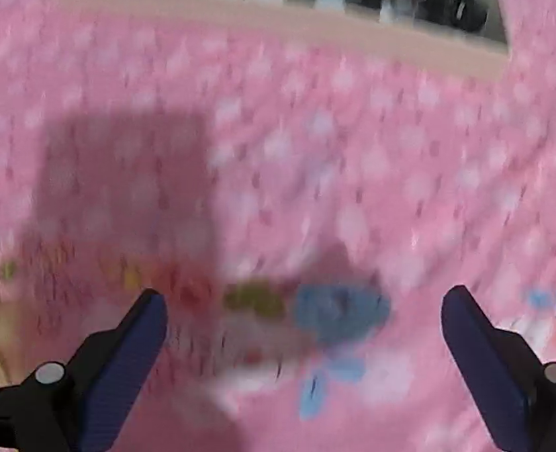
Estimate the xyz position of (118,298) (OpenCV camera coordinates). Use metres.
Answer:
(-0.073, 0.034, 0.177)

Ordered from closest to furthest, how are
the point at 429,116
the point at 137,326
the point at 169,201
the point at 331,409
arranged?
the point at 137,326 → the point at 331,409 → the point at 169,201 → the point at 429,116

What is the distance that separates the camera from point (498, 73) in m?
0.22

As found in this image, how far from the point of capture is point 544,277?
17.9 cm

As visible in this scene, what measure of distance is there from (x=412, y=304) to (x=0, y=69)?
313 mm

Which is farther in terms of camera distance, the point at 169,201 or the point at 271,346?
the point at 169,201

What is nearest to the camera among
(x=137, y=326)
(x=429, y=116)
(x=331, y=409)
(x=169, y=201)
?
(x=137, y=326)

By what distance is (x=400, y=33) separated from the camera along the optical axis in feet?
0.70

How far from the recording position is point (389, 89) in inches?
9.06

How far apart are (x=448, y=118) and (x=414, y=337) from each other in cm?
13.1

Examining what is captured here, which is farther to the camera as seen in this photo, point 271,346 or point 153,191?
point 153,191

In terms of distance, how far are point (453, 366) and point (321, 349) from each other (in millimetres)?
60

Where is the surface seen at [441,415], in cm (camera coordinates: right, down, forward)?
(6.9, 8.5, 15.4)

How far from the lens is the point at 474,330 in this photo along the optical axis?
0.295 ft

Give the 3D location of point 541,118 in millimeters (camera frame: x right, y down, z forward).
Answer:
(173, -67, 222)

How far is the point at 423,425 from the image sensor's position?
6.01 inches

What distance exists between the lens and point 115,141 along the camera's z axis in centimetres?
21.3

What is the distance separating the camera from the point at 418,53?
0.22 metres

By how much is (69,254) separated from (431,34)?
232 mm

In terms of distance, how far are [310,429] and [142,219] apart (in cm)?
12.4

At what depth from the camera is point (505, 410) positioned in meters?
0.07

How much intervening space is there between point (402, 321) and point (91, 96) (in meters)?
0.22

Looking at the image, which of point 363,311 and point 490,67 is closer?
point 363,311
